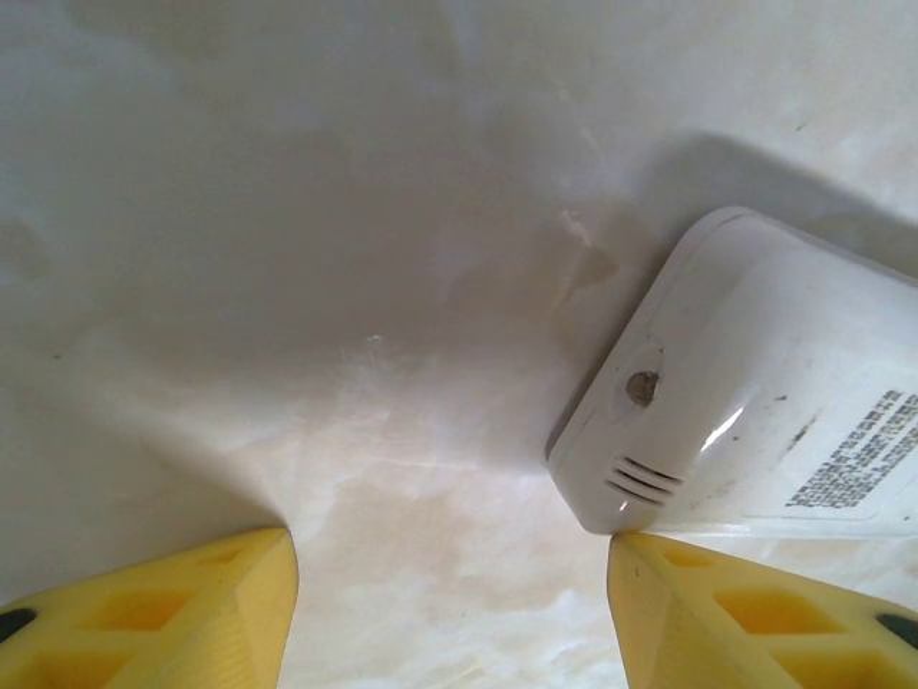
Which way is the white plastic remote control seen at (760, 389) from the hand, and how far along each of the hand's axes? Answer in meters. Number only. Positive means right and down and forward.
[0.041, -0.034, -0.004]
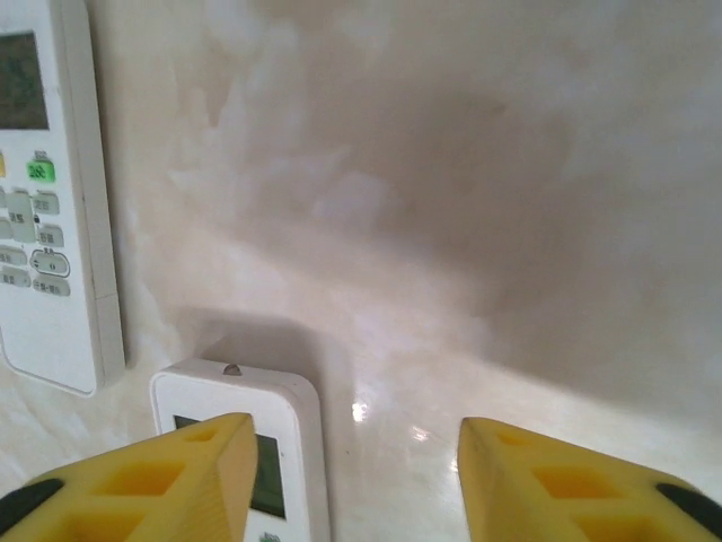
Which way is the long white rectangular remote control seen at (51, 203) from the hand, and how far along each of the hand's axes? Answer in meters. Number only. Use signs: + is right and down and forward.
[-0.095, -0.032, 0.062]
